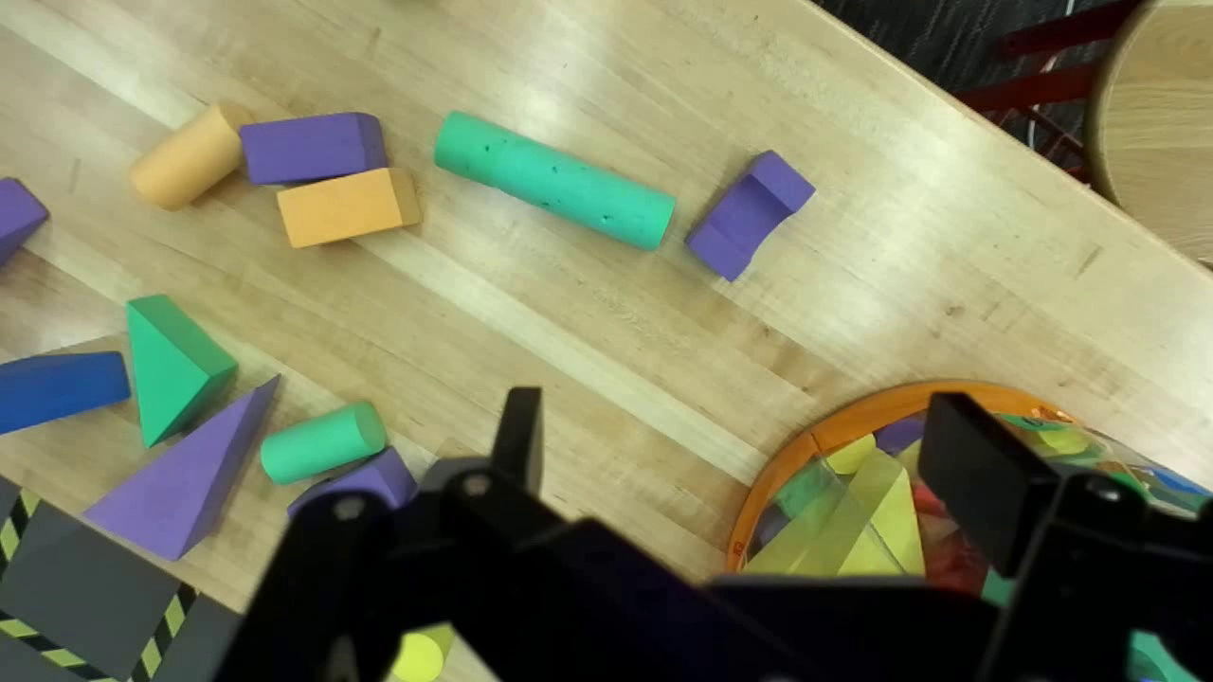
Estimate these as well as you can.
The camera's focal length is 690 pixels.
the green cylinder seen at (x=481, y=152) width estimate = 1.4 inches
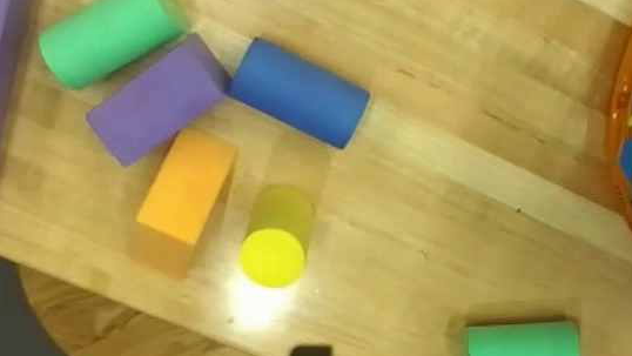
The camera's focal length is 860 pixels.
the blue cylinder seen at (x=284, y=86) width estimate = 1.4 inches
